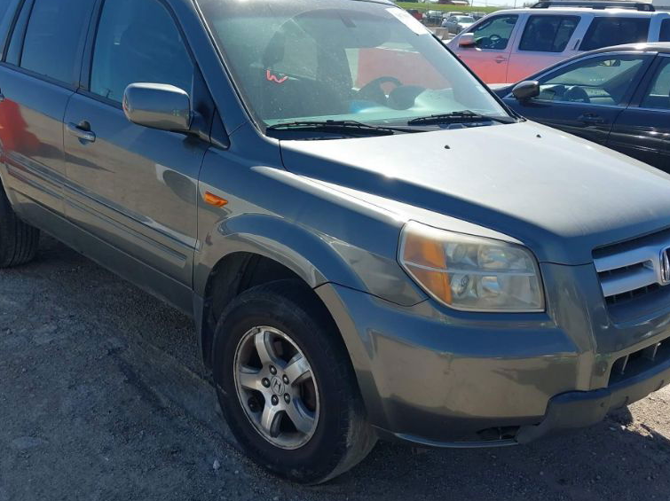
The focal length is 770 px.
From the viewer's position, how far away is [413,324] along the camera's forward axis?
2550 mm

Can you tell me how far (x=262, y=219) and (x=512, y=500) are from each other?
154 cm

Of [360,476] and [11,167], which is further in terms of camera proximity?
[11,167]

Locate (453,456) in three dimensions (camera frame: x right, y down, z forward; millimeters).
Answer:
(533, 926, 3475)

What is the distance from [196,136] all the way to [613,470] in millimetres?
2328

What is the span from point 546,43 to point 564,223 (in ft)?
29.2

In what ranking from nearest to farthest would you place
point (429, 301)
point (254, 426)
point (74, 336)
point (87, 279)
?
point (429, 301) < point (254, 426) < point (74, 336) < point (87, 279)

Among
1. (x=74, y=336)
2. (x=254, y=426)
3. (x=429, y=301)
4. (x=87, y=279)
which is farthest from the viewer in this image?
(x=87, y=279)

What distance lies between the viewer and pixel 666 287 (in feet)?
9.78

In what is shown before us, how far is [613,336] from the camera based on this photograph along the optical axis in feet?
8.68

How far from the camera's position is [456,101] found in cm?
398

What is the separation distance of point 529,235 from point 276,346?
1.10m

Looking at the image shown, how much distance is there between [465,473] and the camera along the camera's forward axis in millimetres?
3335

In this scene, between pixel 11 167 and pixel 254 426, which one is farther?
pixel 11 167

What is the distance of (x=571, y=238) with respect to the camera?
8.67 feet

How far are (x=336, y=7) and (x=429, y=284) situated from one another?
2018 mm

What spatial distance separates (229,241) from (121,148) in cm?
93

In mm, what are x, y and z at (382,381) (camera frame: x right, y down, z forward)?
(160, 449, 2632)

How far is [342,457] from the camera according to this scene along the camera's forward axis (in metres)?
2.85

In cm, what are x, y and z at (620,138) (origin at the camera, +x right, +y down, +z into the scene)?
(235, -92, 642)

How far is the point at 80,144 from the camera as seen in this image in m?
3.94

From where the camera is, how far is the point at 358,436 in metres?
2.84

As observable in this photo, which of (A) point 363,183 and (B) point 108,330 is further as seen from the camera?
(B) point 108,330
